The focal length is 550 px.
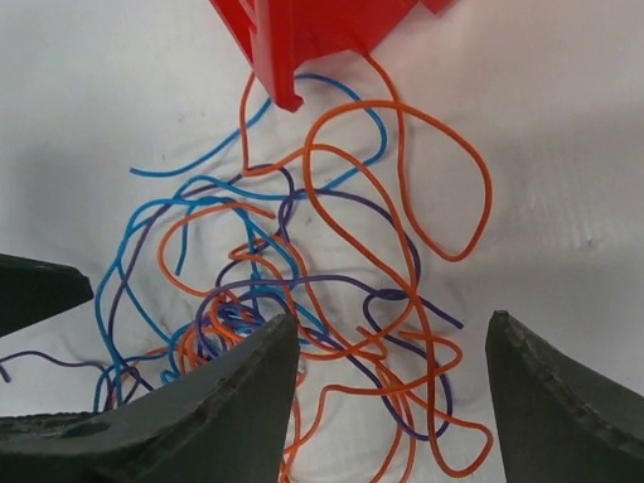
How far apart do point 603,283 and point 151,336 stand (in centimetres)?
18.9

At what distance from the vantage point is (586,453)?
68 mm

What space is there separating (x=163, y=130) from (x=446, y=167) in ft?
0.43

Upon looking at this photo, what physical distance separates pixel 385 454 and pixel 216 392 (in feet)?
0.39

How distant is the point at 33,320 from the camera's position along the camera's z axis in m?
0.25

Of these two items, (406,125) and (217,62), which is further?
(217,62)

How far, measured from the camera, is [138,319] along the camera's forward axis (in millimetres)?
256

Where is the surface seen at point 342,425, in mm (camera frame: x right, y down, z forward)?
(8, 68, 200)

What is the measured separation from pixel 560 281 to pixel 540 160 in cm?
3.8

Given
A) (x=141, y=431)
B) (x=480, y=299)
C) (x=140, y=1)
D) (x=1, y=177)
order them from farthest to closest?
1. (x=1, y=177)
2. (x=140, y=1)
3. (x=480, y=299)
4. (x=141, y=431)

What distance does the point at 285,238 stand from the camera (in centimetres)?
21.1

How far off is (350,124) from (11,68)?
0.659 ft

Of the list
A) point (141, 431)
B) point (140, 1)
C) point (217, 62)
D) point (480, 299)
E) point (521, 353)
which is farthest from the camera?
point (140, 1)

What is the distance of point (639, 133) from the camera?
0.15 metres

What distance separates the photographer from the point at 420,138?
182 mm

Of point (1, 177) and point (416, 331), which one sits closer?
point (416, 331)

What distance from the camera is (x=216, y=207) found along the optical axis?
22.2 cm

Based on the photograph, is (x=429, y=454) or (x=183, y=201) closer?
(x=429, y=454)

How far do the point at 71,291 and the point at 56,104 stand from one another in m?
0.10

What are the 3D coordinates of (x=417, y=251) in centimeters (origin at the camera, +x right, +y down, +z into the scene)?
(3.3, 0.3, 18.3)

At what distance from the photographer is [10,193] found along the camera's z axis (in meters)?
0.30

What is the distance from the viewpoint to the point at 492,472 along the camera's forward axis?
17.0 centimetres

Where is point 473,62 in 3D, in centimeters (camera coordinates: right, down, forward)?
(4.9, -5.8, 17.2)
